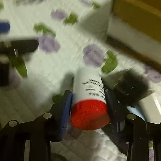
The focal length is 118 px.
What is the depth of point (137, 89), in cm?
14.3
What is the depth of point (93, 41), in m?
0.23
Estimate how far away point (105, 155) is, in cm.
10.4
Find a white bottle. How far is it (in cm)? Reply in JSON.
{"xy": [88, 87], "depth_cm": 11.3}
